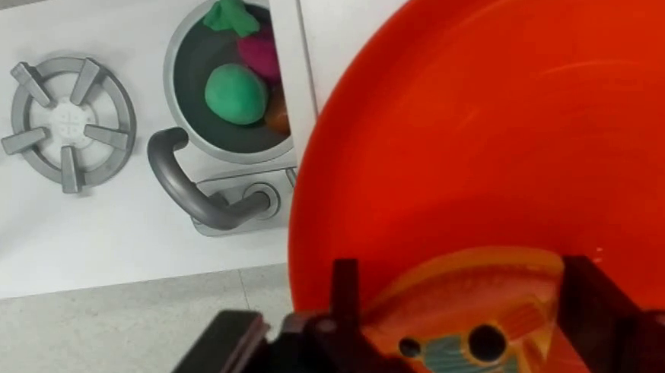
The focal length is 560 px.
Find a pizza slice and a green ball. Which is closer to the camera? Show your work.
Pizza slice: at (475, 314), depth ≈ 16.8 cm
Green ball: at (236, 93), depth ≈ 57.5 cm
Depths: 16.8 < 57.5
Answer: pizza slice
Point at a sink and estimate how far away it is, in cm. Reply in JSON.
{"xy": [190, 70], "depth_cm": 57.4}
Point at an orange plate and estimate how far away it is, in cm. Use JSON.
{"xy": [564, 124], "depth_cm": 16.6}
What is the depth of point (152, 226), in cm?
59.3
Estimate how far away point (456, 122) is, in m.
0.170
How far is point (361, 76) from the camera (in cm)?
16.1
